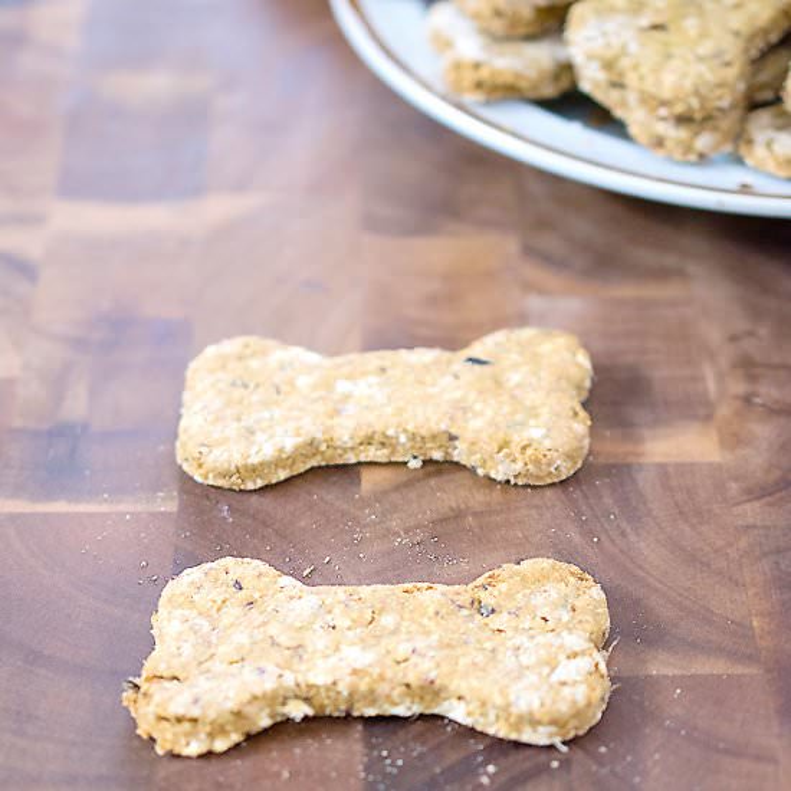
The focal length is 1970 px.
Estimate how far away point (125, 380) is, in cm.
42.4
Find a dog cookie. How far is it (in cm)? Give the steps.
Location: (373, 653)
Edge pixels: (127, 683), (601, 649)
Apparent size = sqrt((601 - 127)^2 + (683 - 649)^2) = 475 px
True size ≈ 8.7 cm
Distance = focal length * true size / apparent size = 1970 * 8.7 / 475 = 36.1 cm
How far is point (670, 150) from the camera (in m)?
0.428
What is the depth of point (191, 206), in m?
0.465
